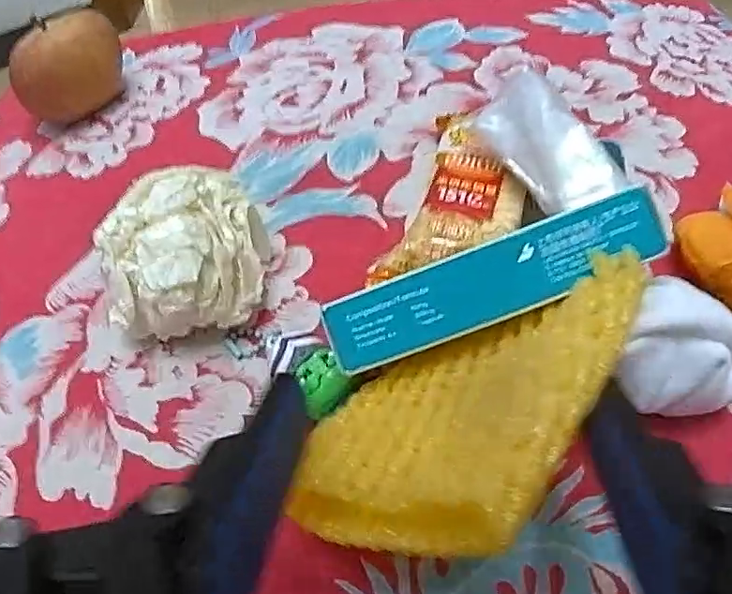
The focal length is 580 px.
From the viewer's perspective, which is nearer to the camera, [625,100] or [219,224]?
[219,224]

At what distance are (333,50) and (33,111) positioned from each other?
0.186 m

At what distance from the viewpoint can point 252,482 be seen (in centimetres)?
9.2

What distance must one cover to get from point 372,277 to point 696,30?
0.310m

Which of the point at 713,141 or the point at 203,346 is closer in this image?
the point at 203,346

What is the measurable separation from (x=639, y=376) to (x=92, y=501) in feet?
0.555

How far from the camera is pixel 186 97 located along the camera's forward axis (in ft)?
1.004

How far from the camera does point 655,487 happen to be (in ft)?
0.255

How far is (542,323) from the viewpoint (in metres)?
0.129

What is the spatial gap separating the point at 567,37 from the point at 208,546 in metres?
0.344

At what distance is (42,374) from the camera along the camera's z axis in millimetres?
199

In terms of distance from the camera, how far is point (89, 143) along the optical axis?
0.289 m

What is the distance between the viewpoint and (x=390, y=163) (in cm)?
25.2

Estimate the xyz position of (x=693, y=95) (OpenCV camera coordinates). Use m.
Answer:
(0.182, -0.112, 0.272)

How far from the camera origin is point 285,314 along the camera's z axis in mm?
207

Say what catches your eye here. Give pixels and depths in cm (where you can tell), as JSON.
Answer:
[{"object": "teal carton", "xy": [495, 289], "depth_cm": 13.7}, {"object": "white wad", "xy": [682, 359], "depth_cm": 13.3}, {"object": "yellow foam net", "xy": [457, 424]}, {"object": "apple", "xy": [68, 66], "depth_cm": 27.0}, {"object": "snack wrapper", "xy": [462, 209], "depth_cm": 20.2}, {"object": "clear plastic bag", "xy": [542, 143]}]

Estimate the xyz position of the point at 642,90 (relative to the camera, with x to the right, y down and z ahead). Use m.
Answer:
(0.150, -0.112, 0.276)

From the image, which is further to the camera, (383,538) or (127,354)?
(127,354)
